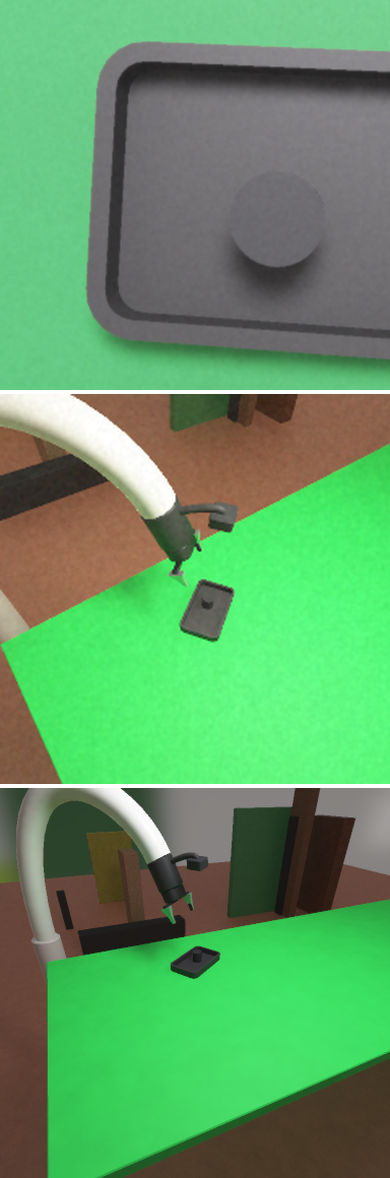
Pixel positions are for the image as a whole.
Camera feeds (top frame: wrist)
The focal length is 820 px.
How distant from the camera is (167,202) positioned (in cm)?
27.1

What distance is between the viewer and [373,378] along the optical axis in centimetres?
26.4

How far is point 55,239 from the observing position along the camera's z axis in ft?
0.918

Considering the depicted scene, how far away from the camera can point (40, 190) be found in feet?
0.921

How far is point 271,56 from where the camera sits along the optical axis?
9.81 inches

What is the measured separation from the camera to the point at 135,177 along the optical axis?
273 mm
